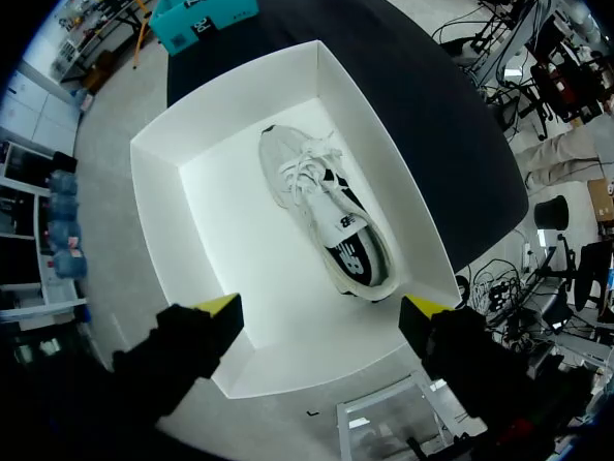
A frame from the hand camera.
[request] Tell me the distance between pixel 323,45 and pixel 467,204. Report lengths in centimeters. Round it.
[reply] 36 centimeters
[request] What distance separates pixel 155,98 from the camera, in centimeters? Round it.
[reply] 120 centimeters
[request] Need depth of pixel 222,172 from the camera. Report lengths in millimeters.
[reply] 355 millimeters
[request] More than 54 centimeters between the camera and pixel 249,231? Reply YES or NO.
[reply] NO
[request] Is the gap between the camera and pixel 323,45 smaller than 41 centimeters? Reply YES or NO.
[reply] YES
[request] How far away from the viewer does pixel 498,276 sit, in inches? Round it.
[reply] 40 inches
